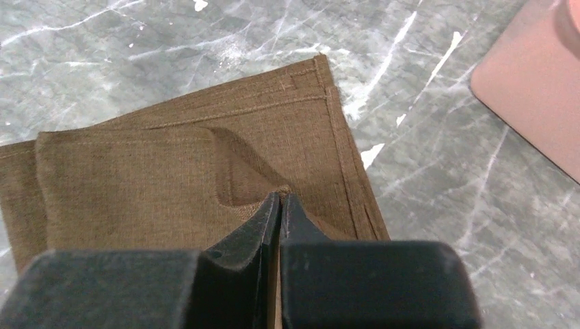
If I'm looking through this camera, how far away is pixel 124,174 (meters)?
The camera is 0.212 m from pixel 124,174.

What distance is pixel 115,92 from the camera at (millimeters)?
It's about 221 mm away.

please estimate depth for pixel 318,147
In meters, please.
Pixel 318,147 sits about 0.222 m away.

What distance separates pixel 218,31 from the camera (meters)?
About 0.230 m from the camera.

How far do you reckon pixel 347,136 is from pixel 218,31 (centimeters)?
~12.9 cm

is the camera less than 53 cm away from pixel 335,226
yes

